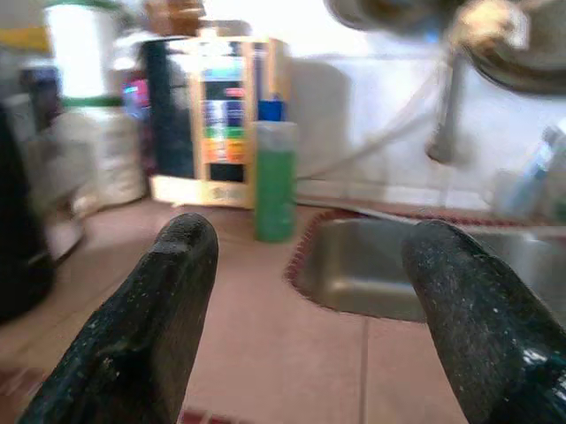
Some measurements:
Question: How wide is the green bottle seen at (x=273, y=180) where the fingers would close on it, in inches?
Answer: The green bottle seen at (x=273, y=180): about 2.0 in.

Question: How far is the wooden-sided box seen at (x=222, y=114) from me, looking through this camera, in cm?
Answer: Depth: 55.4 cm.

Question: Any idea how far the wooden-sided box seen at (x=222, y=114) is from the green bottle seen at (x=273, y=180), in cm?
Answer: About 15.2 cm apart.

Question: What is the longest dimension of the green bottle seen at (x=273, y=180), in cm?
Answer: 19.4 cm.

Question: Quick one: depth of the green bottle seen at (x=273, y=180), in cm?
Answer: Its depth is about 48.7 cm.

